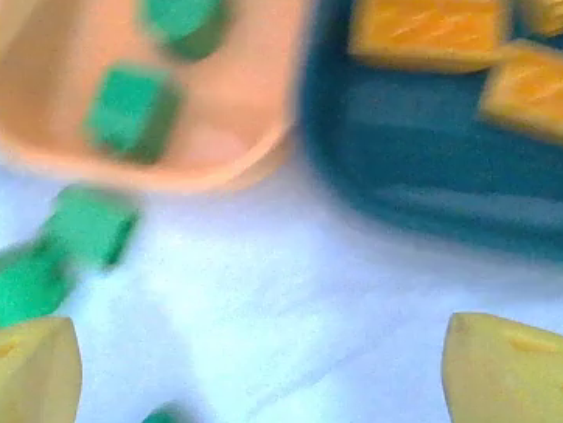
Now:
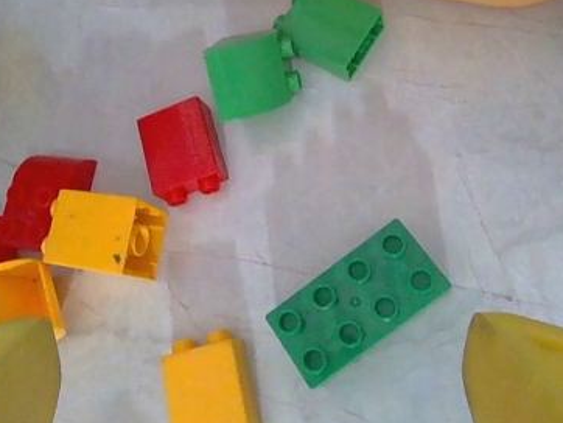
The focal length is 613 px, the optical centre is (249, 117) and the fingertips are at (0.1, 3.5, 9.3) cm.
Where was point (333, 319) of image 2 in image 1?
out of view
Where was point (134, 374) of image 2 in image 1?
out of view
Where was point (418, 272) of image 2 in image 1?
out of view
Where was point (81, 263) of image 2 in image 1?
out of view
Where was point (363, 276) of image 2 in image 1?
out of view
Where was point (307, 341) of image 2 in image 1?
out of view
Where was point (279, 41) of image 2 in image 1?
[50, 243]
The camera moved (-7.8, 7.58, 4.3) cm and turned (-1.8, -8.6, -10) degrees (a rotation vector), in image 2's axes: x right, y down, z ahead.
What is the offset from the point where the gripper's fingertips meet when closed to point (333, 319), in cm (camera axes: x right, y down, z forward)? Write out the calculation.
Same point in image 1: out of view, so can't triangulate
Depth by eye ≈ 22.5 cm
Right of the camera = (x − centre x) × depth / focal length = (333 − 249) × 22.5 / 613 = 3.1 cm
Down from the camera = (y − centre y) × depth / focal length = (319 − 117) × 22.5 / 613 = 7.4 cm
Offset = (right, down, depth) − fingertips = (3.1, 7.4, 22.5) − (0.1, 3.5, 9.3) = (3.0, 3.9, 13.2) cm
Between the fingers? no
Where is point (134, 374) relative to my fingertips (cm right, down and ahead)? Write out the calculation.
Same point in image 1: out of view, so can't triangulate
Depth by eye ≈ 25.9 cm
Right of the camera = (x − centre x) × depth / focal length = (134 − 249) × 25.9 / 613 = -4.9 cm
Down from the camera = (y − centre y) × depth / focal length = (374 − 117) × 25.9 / 613 = 10.9 cm
Offset = (right, down, depth) − fingertips = (-4.9, 10.9, 25.9) − (0.1, 3.5, 9.3) = (-5.0, 7.4, 16.6) cm
Between the fingers? no
